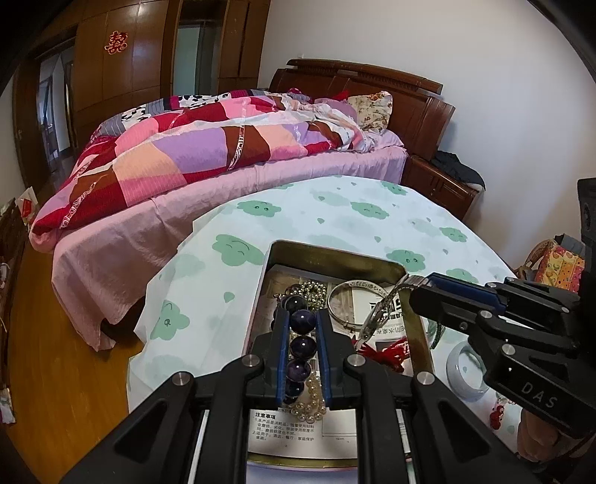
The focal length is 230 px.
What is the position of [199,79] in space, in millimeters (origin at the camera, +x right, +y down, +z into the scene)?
(-1562, -2744, 2486)

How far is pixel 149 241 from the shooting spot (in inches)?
23.12

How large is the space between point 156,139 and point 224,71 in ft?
8.69

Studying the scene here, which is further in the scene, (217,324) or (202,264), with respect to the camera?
(202,264)

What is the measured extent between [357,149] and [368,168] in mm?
123

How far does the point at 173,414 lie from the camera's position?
0.156 ft

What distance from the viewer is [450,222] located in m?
0.41

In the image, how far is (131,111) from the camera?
1118 millimetres

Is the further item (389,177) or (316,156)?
(389,177)

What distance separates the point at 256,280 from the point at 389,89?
1.87 metres

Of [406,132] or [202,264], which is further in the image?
[406,132]

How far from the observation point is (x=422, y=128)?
1263 millimetres

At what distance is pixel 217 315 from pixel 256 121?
0.98m

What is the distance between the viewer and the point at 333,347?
0.09 meters

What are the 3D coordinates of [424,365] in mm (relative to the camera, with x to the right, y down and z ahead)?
(107, 94, 161)

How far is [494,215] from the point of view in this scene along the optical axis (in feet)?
4.12

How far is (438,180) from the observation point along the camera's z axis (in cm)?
123.8

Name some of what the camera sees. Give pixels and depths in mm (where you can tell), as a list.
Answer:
- dark purple bead bracelet [300, 344]
- pale jade bangle [466, 372]
- gold bead chain [313, 290]
- silver bangle [350, 298]
- open metal tin [373, 261]: 241 mm
- pearl strand [311, 398]
